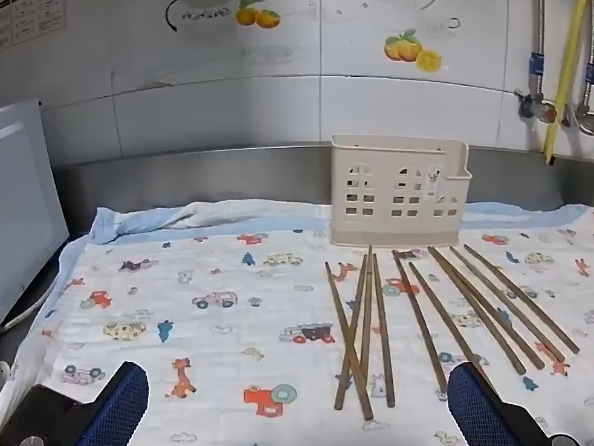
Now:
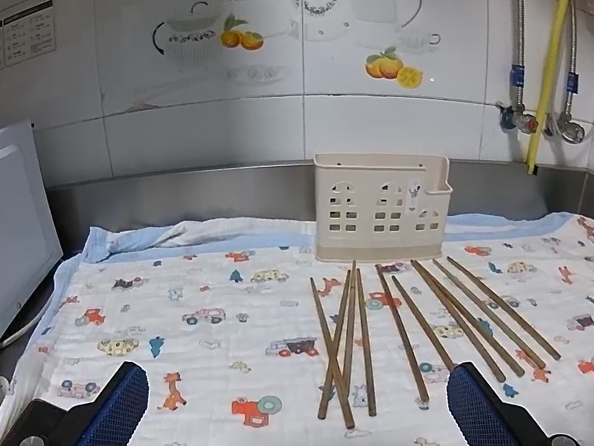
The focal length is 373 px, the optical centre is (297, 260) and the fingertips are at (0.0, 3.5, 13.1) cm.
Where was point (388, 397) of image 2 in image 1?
[406, 388]
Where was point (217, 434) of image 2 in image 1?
[228, 424]
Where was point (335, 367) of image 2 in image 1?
[352, 355]
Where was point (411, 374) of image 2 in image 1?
[430, 364]
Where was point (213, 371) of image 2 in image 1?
[224, 357]
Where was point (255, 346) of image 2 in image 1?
[269, 332]
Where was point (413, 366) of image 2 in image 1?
[432, 356]
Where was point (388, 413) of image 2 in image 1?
[407, 405]
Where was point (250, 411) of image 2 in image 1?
[263, 400]
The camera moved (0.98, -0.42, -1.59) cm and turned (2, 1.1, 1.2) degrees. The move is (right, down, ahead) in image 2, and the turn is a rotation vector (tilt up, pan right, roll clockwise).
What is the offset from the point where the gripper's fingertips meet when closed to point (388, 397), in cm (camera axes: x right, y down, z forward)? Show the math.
In image 1: (406, 388)
Lens distortion: too large to triangulate
Estimated depth ≈ 32.2 cm
Right of the camera ≈ 8.4 cm
Down from the camera ≈ 12.6 cm
Offset = (right, down, depth) - fingertips = (8.4, 12.6, 32.2) - (0.0, 3.5, 13.1) = (8.4, 9.1, 19.1) cm
Would closing now pinch that exact spot? no
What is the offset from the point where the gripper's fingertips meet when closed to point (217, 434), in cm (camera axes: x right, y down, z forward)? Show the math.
In image 1: (228, 424)
Lens distortion: too large to triangulate
Estimated depth ≈ 28.9 cm
Right of the camera ≈ -6.9 cm
Down from the camera ≈ 14.9 cm
Offset = (right, down, depth) - fingertips = (-6.9, 14.9, 28.9) - (0.0, 3.5, 13.1) = (-6.9, 11.4, 15.8) cm
Would closing now pinch that exact spot? no
